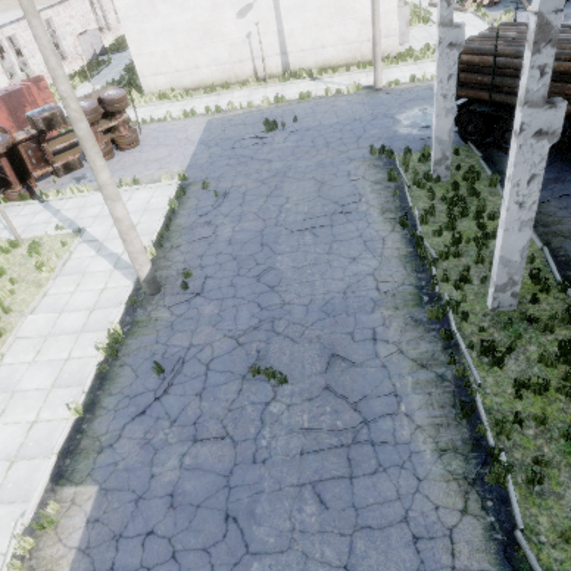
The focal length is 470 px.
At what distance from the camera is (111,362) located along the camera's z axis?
40.1 feet

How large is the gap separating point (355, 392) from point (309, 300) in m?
3.45

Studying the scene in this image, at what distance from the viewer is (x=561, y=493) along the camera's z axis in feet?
25.5

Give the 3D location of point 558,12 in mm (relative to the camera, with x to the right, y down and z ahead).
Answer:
(4319, -4294, 7571)

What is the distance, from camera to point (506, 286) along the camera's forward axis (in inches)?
430

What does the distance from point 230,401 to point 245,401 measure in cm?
35

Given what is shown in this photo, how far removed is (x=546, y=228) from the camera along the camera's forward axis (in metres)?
13.7

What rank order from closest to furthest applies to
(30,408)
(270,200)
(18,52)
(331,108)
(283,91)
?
1. (30,408)
2. (270,200)
3. (331,108)
4. (283,91)
5. (18,52)

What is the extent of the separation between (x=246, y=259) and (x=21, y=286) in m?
7.71

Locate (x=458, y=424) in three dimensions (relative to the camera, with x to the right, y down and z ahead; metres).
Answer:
(3.38, 2.73, 9.02)

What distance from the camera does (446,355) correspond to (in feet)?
34.7

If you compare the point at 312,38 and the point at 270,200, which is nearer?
the point at 270,200

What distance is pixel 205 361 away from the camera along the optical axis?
1169cm

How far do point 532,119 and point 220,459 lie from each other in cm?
876

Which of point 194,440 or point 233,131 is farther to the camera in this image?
point 233,131

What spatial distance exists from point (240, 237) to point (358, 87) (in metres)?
14.6

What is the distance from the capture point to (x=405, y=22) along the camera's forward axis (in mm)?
31261

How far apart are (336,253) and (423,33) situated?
26.8 m

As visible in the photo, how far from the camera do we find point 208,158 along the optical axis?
2205 centimetres

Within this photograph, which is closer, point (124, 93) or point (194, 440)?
point (194, 440)

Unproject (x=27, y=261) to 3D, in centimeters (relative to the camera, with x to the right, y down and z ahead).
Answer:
(-929, -84, 1718)

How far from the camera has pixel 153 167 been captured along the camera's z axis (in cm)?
2228

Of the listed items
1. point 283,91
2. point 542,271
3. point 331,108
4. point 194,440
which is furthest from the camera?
point 283,91
